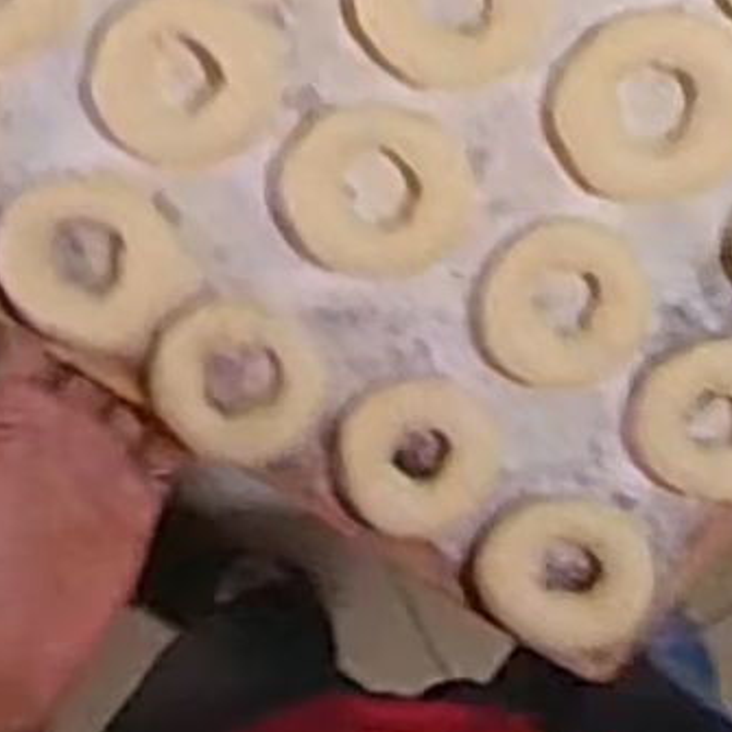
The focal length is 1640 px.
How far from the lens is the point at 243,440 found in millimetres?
650

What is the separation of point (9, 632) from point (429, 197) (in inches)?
8.70

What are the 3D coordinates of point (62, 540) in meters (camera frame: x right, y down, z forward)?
(-0.115, 0.065, 0.631)

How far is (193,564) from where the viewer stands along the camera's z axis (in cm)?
147.1

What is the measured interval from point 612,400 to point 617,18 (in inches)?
5.93

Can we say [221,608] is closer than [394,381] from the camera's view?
No

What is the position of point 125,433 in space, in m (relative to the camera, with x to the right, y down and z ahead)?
(-0.097, 0.027, 0.671)

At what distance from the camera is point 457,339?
0.636 metres

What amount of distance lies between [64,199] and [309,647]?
2.973 feet

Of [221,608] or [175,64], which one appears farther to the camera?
[221,608]

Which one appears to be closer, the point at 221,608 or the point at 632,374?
the point at 632,374

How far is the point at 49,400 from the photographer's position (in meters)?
0.659

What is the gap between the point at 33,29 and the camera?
23.33 inches

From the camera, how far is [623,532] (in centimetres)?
66.3

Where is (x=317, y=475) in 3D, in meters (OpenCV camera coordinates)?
(-0.019, 0.042, 0.656)

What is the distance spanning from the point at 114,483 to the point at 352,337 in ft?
0.366

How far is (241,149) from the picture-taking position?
1.997ft

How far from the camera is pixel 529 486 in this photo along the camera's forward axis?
2.137 ft

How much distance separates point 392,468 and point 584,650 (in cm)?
11.2

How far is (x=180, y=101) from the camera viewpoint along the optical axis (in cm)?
60.1

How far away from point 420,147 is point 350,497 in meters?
0.144
